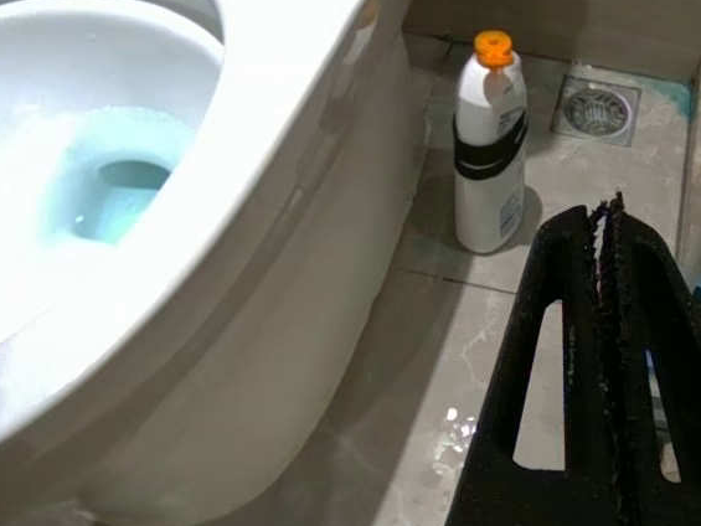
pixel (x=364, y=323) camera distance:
820 mm
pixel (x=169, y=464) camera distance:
627 mm
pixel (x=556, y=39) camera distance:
979 mm
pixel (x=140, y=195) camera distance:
702 mm
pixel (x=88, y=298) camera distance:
405 mm
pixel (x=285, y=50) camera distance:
485 mm
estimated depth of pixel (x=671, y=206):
872 mm
